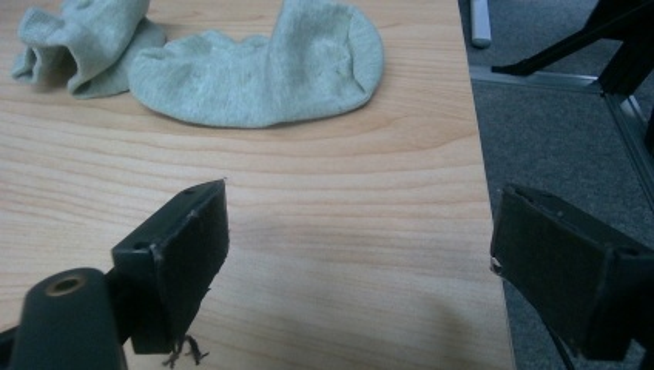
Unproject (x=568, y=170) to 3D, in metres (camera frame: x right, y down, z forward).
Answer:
(0.694, -0.041, 0.955)

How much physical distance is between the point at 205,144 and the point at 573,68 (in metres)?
1.48

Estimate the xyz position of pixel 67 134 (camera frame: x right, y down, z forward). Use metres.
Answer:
(-0.136, -0.026, 0.174)

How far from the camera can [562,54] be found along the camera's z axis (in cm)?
111.8

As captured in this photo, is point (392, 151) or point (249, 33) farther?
point (249, 33)

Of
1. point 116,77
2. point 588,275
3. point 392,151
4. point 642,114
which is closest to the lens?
point 588,275

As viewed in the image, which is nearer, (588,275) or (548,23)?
(588,275)

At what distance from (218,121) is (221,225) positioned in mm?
93

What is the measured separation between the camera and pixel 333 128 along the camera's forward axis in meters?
0.17

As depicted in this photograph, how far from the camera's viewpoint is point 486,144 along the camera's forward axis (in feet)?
3.36

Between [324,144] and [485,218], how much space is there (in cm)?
8.0

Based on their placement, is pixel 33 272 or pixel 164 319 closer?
pixel 164 319

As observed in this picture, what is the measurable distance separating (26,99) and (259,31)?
5.72 inches

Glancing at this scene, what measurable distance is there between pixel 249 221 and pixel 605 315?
0.12 metres

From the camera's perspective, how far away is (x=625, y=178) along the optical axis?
3.041 ft

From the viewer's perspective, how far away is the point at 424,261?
0.13 meters

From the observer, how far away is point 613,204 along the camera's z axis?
0.88 metres

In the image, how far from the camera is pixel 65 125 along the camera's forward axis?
17.9cm

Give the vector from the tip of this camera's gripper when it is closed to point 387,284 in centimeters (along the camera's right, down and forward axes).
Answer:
(1.4, 3.0, 1.1)

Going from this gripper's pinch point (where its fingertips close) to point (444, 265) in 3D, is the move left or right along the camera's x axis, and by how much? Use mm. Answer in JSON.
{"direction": "right", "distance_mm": 36}

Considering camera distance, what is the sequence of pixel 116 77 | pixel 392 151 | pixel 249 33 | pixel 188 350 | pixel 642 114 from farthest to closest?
pixel 642 114
pixel 249 33
pixel 116 77
pixel 392 151
pixel 188 350

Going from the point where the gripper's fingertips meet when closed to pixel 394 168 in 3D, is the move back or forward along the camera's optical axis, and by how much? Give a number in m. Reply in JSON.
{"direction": "forward", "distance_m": 0.044}

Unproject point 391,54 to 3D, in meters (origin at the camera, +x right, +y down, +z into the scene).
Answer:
(0.041, -0.083, 0.213)

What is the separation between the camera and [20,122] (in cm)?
18.1

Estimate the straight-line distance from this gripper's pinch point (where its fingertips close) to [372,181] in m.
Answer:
0.04

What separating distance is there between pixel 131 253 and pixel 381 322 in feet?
0.28

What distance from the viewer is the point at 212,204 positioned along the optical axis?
86 millimetres
